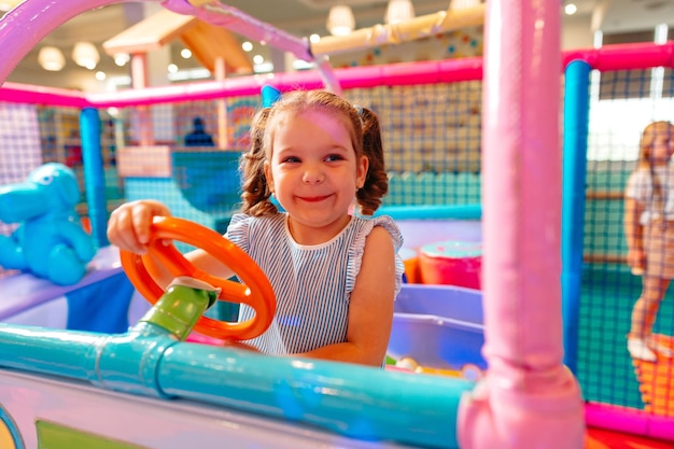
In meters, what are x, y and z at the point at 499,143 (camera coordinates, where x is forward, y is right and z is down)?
(0.31, 0.10, -0.05)

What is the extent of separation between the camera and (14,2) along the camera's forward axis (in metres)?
1.70

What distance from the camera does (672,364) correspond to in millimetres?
1844

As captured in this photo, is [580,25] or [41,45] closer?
[580,25]

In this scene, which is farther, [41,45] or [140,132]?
[41,45]

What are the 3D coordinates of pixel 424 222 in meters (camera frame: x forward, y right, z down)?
(2.14, 0.38, -0.01)

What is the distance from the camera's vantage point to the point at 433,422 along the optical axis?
0.37 metres

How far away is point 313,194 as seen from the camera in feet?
2.53

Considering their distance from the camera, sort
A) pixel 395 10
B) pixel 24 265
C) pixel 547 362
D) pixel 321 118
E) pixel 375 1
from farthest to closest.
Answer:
pixel 375 1, pixel 395 10, pixel 24 265, pixel 321 118, pixel 547 362

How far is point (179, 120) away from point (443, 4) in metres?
3.32

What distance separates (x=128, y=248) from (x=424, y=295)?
1211 millimetres

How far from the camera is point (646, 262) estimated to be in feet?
6.68

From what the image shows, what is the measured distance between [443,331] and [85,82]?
1024 cm

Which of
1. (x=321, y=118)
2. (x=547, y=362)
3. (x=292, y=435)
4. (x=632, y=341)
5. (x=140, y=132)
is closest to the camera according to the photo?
(x=547, y=362)

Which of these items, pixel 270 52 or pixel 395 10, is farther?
pixel 270 52

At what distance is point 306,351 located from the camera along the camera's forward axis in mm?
824

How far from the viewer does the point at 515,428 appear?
32 centimetres

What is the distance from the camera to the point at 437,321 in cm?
144

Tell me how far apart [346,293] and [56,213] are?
1.12 m

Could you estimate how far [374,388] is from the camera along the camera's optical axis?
392mm

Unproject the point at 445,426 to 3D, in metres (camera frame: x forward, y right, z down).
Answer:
(0.37, 0.08, 0.15)

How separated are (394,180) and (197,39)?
6.63 ft

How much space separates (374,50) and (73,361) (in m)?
6.07
